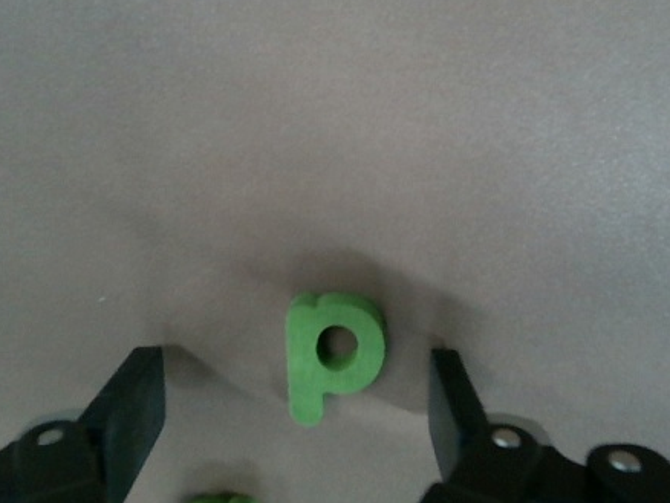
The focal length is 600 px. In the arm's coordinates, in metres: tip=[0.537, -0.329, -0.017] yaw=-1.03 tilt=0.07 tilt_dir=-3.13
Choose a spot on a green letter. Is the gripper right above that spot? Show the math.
Green letter: at (315, 373)
Where the gripper would land: (295, 394)
Gap right in the picture ≈ 0.007 m
Gap up in the picture ≈ 0.014 m
Picture right, in the arm's axes = (cos(yaw), sin(yaw)) = (cos(-1.03), sin(-1.03)) = (0.515, -0.857)
Picture up, in the arm's axes = (-sin(yaw), cos(yaw)) = (0.857, 0.515)
Move = gap right × picture right + gap up × picture up = 0.007 × (0.515, -0.857) + 0.014 × (0.857, 0.515) = (0.016, 0.001) m
New position = tip + move = (0.537, -0.329) + (0.016, 0.001) = (0.553, -0.328) m
Length of the move = √(0.016² + 0.001²) = 0.016 m
Lined up (within 0.02 m)? 0.016 < 0.02, so yes
